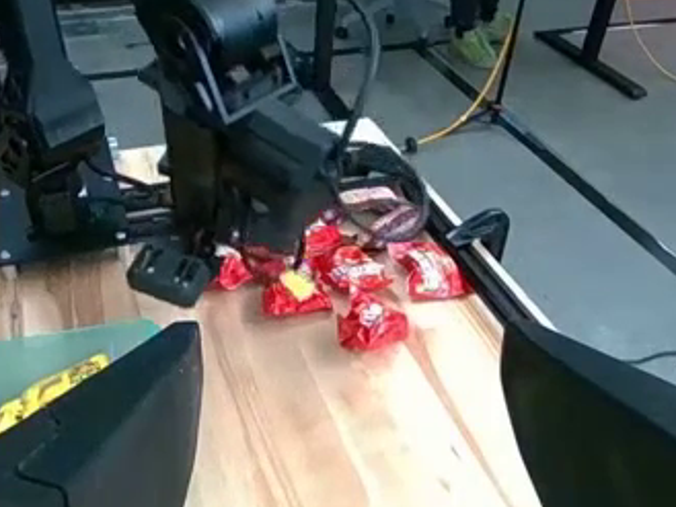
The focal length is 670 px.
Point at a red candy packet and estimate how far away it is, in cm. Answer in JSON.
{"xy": [374, 325], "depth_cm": 57.0}
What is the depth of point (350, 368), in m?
0.555
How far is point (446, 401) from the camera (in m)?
0.532
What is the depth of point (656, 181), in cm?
241.2
